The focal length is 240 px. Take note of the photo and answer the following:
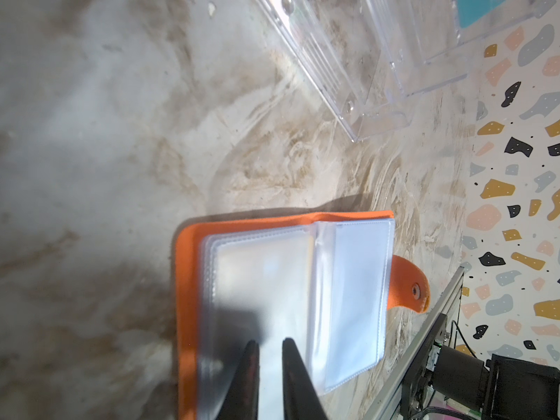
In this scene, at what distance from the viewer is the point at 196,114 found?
0.080m

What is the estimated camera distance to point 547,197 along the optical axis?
19.60 inches

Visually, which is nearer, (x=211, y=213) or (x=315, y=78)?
(x=211, y=213)

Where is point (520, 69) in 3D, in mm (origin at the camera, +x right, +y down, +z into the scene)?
(473, -257, 502)

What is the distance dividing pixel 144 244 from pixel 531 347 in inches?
31.65

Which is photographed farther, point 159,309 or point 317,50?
point 317,50

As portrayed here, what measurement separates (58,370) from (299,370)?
0.067 m

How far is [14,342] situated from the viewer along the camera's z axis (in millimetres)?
52

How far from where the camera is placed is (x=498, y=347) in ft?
1.874

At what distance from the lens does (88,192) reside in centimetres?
6.1

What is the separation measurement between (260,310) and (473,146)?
0.593 metres

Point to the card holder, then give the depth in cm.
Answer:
[187, 277], 8.0 cm

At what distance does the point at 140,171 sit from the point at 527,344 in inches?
31.83

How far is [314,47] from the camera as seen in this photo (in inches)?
4.78

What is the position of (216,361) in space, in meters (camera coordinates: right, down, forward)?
(-0.024, 0.053, 0.086)

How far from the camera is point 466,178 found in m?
0.484

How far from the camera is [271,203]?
0.109 metres

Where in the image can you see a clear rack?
(357, 72)

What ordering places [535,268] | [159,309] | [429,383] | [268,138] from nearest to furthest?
1. [159,309]
2. [268,138]
3. [429,383]
4. [535,268]
